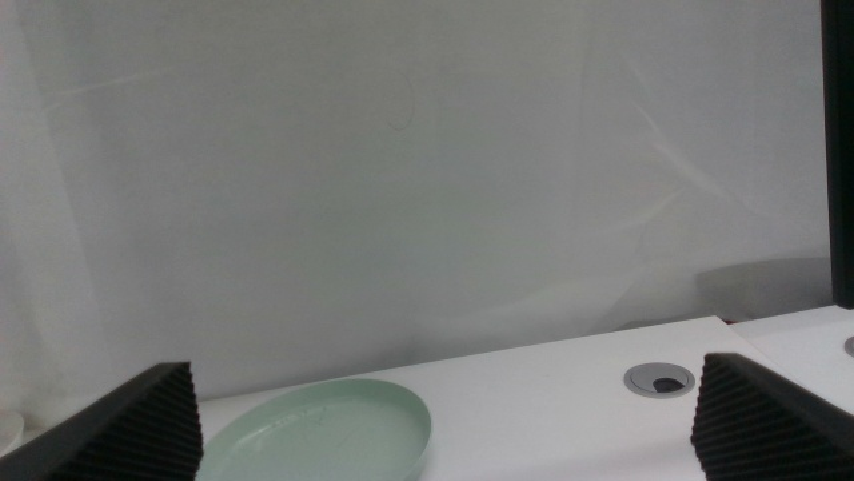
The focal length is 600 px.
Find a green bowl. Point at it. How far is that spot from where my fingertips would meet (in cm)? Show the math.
Where the fingertips would meet: pixel (455, 406), depth ≈ 11.9 cm
Green bowl: pixel (342, 429), depth ≈ 50.7 cm
Ahead = object depth - fingertip depth = 50.7 - 11.9 = 38.8 cm
Right of the fingertips ≈ -7.1 cm
Down from the fingertips ≈ 12.4 cm
Straight-line distance = √(ahead² + right² + down²) = √(38.8² + (-7.1)² + 12.4²) = 41.3 cm
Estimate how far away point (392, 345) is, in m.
0.629
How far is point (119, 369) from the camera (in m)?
0.601
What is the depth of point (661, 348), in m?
0.573
